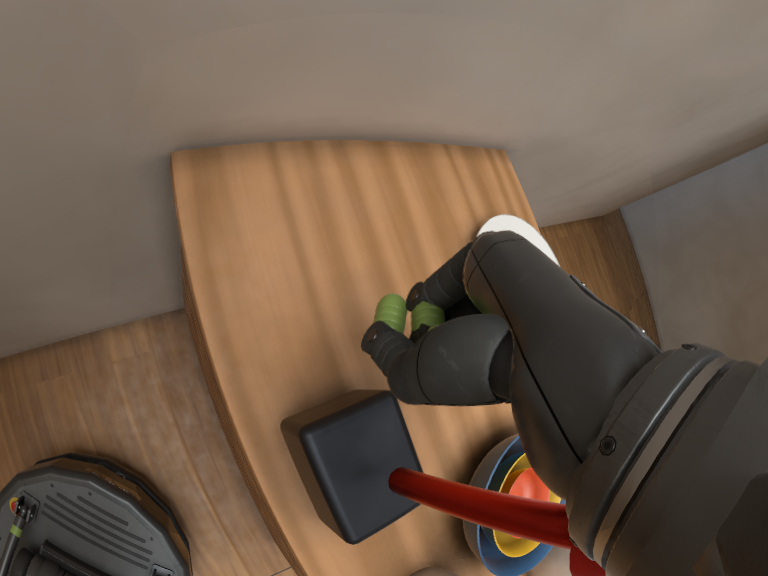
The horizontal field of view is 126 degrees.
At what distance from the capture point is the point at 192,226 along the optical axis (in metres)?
0.26

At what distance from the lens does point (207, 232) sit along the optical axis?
26.6 cm

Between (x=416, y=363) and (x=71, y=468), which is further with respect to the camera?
(x=71, y=468)

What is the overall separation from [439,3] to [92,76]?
246 millimetres

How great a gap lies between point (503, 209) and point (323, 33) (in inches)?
14.47

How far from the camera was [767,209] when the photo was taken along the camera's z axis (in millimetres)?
1696

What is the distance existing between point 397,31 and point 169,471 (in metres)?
1.05

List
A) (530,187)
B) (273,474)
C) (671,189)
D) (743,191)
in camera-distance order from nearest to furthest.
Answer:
(273,474)
(530,187)
(743,191)
(671,189)

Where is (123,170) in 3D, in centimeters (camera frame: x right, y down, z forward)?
(-24.0, -10.8, 24.8)

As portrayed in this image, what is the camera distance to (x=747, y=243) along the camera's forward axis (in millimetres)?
1940

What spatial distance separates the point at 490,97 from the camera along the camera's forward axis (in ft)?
1.17

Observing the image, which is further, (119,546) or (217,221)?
(119,546)

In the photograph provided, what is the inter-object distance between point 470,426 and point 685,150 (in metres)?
1.37

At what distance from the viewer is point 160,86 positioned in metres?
0.18

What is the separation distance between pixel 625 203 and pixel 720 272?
4.615 feet

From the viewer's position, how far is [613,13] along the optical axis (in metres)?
0.21

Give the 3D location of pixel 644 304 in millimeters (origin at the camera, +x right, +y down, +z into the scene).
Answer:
(2574, 163, 2793)

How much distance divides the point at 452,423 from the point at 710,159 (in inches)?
87.35

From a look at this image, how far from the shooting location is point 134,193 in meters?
0.29

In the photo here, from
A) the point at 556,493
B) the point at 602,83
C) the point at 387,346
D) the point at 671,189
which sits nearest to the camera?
the point at 556,493

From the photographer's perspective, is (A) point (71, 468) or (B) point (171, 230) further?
(A) point (71, 468)

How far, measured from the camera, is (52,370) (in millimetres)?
622

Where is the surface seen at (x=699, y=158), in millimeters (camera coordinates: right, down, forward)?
(1582, -649, 1162)
